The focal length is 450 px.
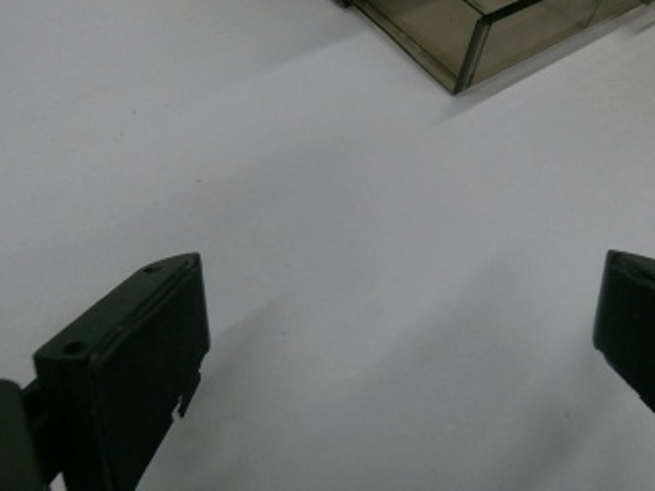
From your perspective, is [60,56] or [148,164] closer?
[148,164]

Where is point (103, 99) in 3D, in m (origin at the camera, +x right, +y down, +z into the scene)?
(-0.079, -0.052, 0.162)

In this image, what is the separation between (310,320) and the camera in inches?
4.64

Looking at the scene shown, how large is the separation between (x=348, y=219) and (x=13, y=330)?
9.3 cm

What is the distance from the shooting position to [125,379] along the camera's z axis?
0.217 ft

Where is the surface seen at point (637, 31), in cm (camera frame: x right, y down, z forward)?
(13.9, -9.6, 18.9)

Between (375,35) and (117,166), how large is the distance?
11.4 centimetres

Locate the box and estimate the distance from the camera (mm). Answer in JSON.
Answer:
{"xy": [492, 31], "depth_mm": 144}

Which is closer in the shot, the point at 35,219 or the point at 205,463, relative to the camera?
the point at 205,463

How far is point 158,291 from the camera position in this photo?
76 mm

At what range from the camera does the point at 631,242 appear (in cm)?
13.0

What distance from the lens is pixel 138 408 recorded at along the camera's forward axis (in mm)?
69

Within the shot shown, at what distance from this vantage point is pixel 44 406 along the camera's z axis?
0.06 m

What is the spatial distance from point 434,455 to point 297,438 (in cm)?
3.2

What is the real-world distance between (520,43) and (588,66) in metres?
0.04

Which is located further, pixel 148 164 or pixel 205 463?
pixel 148 164

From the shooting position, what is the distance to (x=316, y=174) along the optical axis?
144 mm

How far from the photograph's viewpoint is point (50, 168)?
0.15m
